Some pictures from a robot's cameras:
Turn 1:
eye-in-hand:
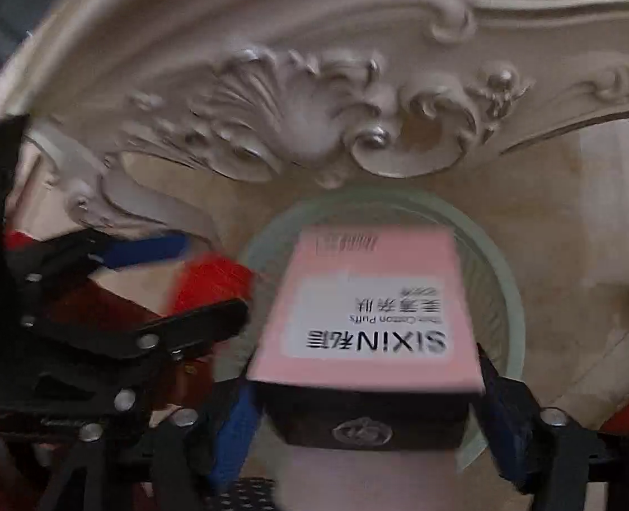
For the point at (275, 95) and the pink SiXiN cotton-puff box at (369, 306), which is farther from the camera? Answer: the point at (275, 95)
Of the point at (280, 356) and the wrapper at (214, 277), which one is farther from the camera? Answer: the wrapper at (214, 277)
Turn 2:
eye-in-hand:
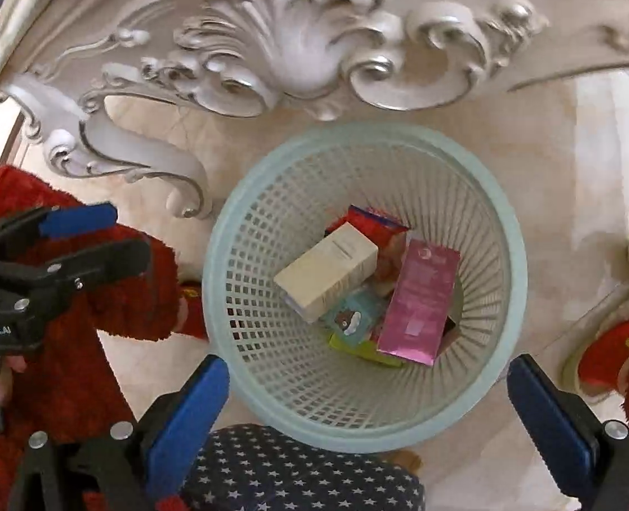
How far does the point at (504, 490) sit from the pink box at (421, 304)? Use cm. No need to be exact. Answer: 31 cm
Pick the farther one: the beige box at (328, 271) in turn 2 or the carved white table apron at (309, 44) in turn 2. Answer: the beige box
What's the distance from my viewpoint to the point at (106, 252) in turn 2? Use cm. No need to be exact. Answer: 13 cm
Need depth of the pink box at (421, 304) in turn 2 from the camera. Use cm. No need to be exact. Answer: 31 cm
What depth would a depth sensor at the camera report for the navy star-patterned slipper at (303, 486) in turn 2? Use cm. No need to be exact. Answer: 23 cm
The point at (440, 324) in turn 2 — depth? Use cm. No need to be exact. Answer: 30 cm
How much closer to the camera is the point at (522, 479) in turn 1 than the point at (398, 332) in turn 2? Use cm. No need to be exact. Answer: 26 cm
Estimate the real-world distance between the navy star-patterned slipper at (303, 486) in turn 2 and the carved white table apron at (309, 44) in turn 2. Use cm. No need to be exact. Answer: 30 cm
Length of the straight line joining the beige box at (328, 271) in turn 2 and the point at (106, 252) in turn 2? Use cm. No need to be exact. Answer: 23 cm
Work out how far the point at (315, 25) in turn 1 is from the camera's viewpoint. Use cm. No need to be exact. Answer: 12 cm
